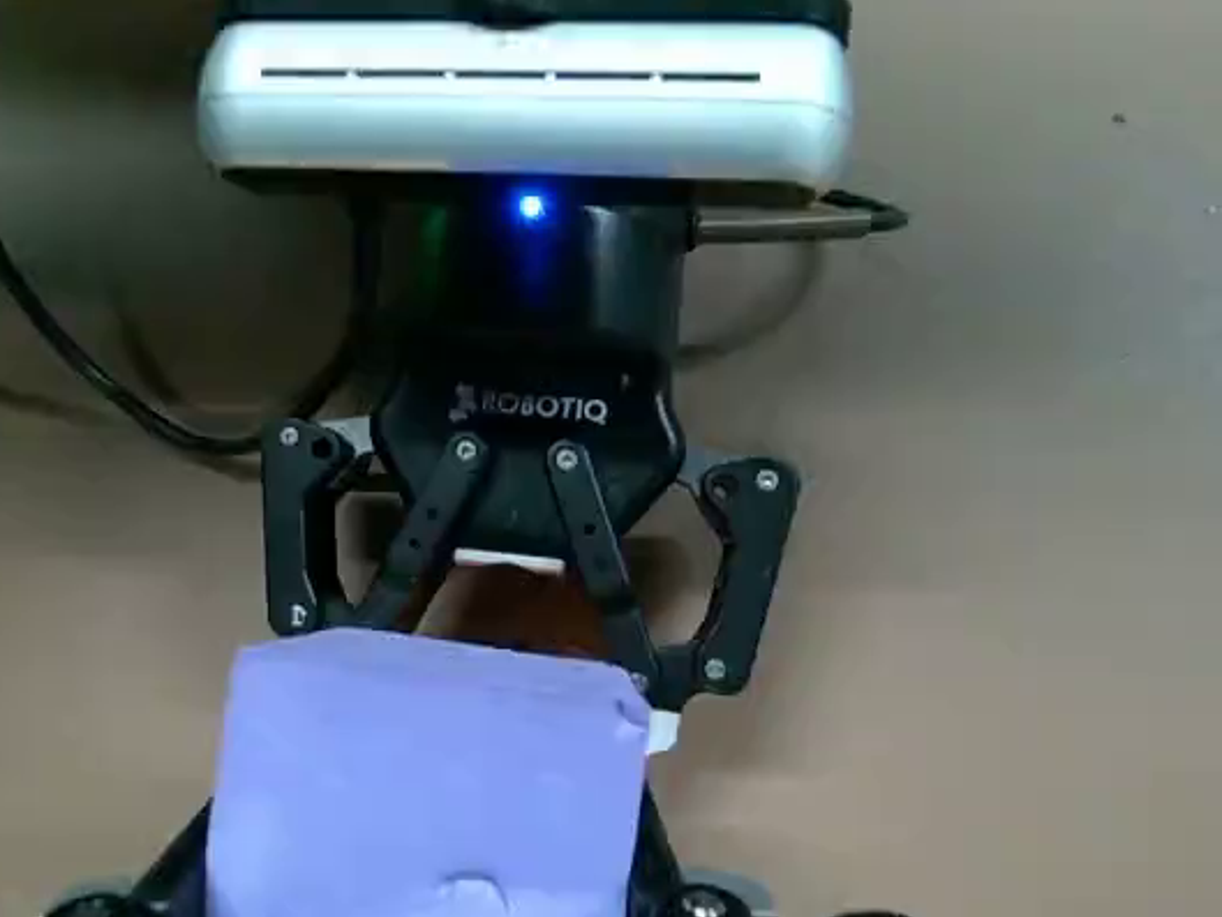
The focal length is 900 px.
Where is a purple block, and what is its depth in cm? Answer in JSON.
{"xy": [423, 816], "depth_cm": 12.3}
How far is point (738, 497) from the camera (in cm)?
20.0
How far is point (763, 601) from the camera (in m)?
0.195
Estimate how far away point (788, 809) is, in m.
0.257
